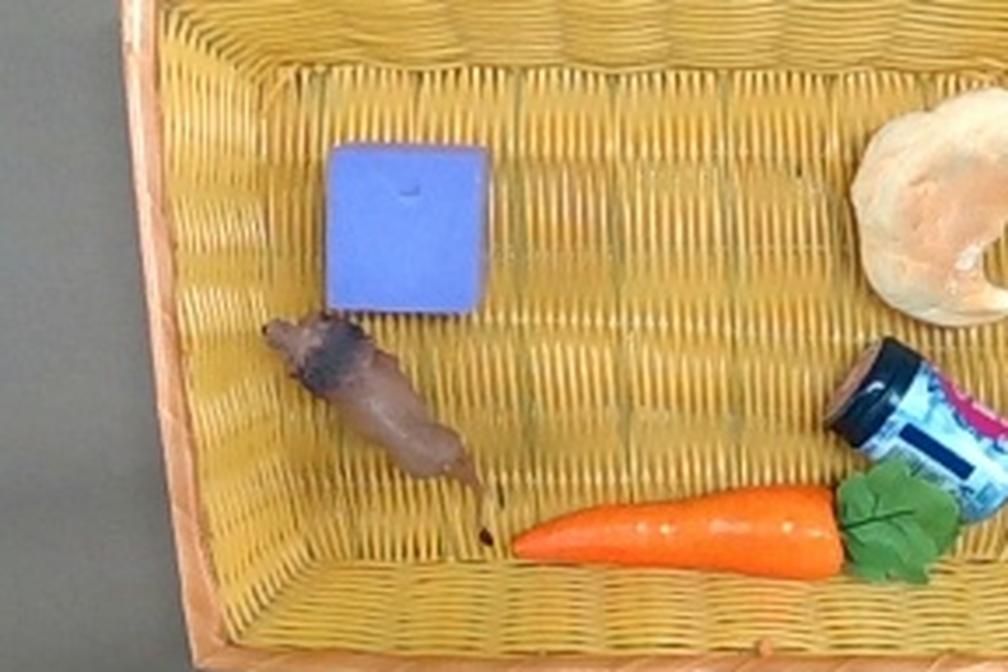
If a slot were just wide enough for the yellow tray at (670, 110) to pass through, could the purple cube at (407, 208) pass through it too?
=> yes
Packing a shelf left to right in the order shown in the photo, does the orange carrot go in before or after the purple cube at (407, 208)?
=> after
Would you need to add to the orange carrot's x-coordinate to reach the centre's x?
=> no
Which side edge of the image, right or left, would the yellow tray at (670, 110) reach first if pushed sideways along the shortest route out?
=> right
